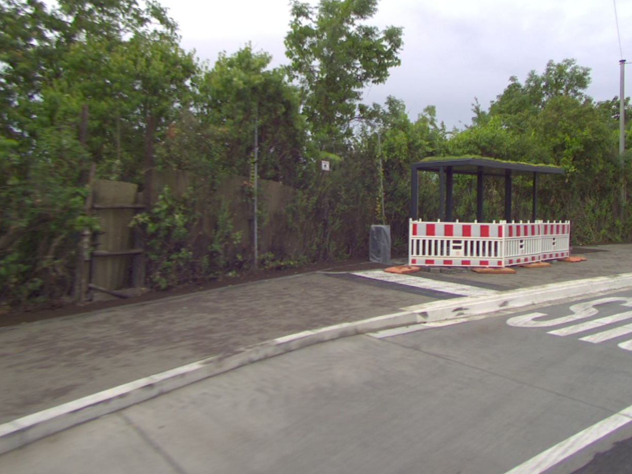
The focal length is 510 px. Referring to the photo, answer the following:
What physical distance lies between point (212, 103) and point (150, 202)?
3.34 meters

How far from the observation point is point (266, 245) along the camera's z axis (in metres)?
10.00

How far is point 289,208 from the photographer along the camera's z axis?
33.8ft

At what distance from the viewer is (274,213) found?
10.3 m

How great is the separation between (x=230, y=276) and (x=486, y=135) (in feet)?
41.4

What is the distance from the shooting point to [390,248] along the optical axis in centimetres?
1409

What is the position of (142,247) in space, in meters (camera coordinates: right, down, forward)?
(-2.53, 0.14, 7.50)

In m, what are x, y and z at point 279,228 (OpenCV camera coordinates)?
(-0.72, -0.17, 10.31)

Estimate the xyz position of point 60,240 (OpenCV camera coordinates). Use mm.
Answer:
(-3226, 44, 6490)

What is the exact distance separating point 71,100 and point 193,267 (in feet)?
11.1

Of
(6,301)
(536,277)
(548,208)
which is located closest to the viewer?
(6,301)

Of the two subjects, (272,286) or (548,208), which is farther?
(548,208)

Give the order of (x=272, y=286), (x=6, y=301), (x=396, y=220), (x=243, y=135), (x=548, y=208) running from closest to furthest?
(x=6, y=301), (x=272, y=286), (x=243, y=135), (x=396, y=220), (x=548, y=208)

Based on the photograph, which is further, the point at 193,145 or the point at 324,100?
the point at 324,100

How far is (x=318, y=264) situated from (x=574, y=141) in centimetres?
1497

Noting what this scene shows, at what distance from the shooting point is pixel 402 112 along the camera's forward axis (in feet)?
49.4

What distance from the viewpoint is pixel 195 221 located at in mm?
8364

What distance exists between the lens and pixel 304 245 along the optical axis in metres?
11.0

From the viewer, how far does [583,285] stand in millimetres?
9655

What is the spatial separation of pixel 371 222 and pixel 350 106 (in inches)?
142

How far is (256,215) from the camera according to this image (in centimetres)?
960

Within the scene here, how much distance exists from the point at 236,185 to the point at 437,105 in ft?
40.2

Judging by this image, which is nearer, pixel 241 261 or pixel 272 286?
pixel 272 286
